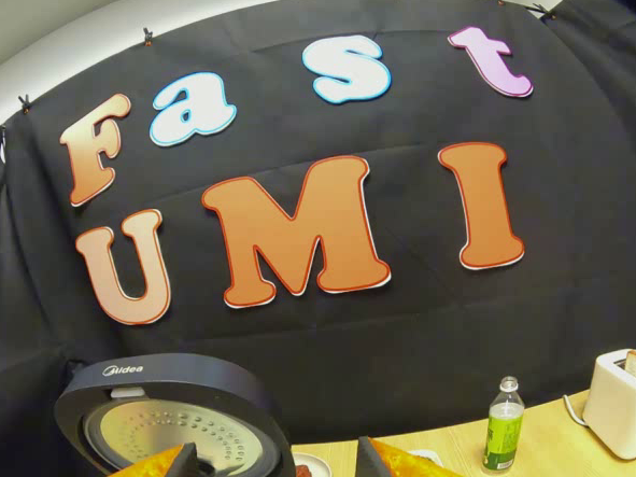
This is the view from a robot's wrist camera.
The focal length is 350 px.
- Where along the depth axis is the surface at x=428, y=251, counting from the camera?
- ~0.684 meters
- In this picture, how far from the camera is the surface at x=64, y=470?
- ~0.566 meters
- Are the camera and the surface at x=15, y=290 separated by more than 0.33 meters? True or false?
- True
- distance from camera to the surface at x=241, y=310?
- ~0.728 meters
- camera to the surface at x=290, y=392 distance pls
- ~0.716 meters
- Tell me how far it is between the surface at x=428, y=251 and the surface at x=15, y=290.
- ~1.115 meters
- What's the z-distance of the surface at x=377, y=148 from the camera?
- ~0.696 meters
- Tell me the distance from the viewpoint to the surface at x=428, y=140.
- ~0.686 meters
